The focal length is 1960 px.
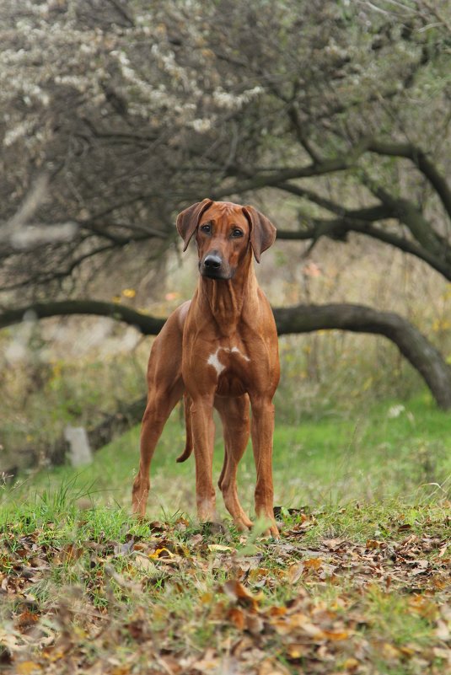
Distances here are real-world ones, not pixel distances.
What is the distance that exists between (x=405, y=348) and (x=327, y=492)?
8.59 meters

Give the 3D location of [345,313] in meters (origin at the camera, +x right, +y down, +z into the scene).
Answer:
(1.39, -0.28, 22.75)

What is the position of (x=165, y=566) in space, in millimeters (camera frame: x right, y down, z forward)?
(-280, 1074, 9164)

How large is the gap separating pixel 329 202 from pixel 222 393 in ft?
39.5

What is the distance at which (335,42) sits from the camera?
20.0 metres

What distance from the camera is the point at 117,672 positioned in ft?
21.7

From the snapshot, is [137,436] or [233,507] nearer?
[233,507]

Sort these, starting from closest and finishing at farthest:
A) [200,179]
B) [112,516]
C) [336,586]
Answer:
[336,586]
[112,516]
[200,179]

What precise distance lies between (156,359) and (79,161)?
30.8 ft

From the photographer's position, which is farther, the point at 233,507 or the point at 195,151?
the point at 195,151

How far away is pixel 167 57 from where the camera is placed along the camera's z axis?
730 inches

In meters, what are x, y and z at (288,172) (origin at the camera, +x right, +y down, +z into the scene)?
(0.70, -1.83, 21.66)

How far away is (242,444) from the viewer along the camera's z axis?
12.1 metres

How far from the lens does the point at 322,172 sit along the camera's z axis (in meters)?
21.5

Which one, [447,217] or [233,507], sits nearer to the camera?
[233,507]

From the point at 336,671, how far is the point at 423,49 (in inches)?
577

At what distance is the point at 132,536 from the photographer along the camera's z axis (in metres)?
10.2

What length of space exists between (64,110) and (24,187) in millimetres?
924

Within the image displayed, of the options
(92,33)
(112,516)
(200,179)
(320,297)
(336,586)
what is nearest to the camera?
(336,586)

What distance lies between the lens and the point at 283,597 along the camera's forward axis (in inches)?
306

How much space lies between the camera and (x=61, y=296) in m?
25.8

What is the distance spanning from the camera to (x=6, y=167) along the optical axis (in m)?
19.7

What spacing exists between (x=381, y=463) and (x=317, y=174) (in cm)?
446
